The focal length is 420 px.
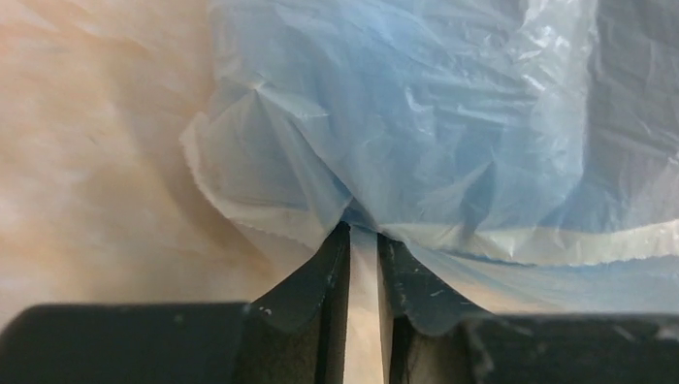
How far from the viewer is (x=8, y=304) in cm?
12.5

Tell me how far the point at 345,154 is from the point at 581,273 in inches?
3.54

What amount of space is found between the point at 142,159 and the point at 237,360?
15.3 cm

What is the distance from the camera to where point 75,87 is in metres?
0.161

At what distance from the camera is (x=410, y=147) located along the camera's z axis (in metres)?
0.120

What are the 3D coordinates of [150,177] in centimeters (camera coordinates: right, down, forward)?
(-7.3, -0.6, 16.6)

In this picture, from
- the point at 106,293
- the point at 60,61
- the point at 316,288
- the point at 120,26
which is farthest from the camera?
the point at 120,26

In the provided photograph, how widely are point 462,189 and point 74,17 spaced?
0.166 metres

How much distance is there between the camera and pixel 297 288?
8.9 centimetres

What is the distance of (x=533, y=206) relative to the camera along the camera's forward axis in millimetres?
128

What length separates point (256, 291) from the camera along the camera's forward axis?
0.574 ft

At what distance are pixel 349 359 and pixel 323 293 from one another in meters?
0.120

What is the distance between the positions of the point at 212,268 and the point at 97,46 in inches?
4.01

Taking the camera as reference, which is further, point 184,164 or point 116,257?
point 184,164

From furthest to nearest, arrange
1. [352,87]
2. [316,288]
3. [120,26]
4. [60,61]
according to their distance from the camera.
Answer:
[120,26], [60,61], [352,87], [316,288]

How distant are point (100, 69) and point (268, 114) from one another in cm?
10.1

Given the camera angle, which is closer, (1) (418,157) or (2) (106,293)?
(1) (418,157)

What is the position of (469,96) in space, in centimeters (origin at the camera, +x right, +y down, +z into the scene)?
(3.9, -2.8, 12.1)

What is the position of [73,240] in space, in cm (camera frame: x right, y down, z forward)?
(-8.6, 1.5, 14.1)

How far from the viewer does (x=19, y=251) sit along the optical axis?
0.430ft

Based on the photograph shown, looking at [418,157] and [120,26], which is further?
[120,26]

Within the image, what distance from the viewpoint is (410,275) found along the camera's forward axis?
95 millimetres

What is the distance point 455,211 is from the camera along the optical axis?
0.125 metres
